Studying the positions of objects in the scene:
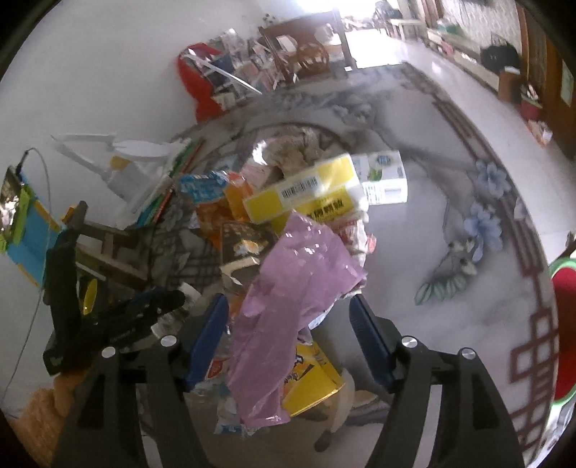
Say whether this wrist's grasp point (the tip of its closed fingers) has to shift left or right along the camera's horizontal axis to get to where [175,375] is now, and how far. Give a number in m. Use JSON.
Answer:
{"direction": "left", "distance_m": 0.040}

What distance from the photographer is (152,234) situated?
1.403ft

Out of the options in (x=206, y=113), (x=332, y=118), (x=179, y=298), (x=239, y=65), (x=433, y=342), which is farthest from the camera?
(x=239, y=65)

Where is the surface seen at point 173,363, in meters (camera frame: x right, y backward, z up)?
(-0.043, -0.065, -0.045)

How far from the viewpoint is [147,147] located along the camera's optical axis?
46.0 centimetres

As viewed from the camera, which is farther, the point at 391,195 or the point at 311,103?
the point at 311,103

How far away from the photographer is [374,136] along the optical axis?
305mm

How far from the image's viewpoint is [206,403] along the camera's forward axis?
0.207 metres

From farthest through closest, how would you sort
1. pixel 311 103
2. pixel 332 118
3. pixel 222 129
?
pixel 222 129
pixel 311 103
pixel 332 118

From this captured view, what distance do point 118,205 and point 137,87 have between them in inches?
19.51

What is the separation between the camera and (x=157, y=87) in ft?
2.131

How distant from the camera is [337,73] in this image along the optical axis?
0.480 meters

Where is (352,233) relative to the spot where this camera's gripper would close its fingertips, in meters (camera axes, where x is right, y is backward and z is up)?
(0.054, -0.053, 0.044)

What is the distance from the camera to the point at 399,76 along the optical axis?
379 millimetres

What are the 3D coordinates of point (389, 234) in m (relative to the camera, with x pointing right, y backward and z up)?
(0.111, -0.226, 0.009)

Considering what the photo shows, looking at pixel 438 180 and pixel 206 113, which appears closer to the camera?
pixel 438 180

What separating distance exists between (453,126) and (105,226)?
2.324ft

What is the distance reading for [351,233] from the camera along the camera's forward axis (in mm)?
182

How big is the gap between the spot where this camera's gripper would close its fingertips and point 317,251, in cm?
3.6

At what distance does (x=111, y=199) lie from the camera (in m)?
0.530

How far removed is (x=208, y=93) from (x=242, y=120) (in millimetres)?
601

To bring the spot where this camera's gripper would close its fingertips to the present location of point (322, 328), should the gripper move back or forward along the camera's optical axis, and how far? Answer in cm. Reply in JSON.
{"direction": "forward", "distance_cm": 7.9}

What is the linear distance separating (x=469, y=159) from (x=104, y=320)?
0.457m

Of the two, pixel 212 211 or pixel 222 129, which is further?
pixel 222 129

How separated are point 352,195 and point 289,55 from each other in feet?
5.056

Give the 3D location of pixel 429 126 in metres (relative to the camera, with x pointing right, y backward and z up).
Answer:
(0.232, -0.272, 0.190)

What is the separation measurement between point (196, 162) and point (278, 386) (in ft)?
1.774
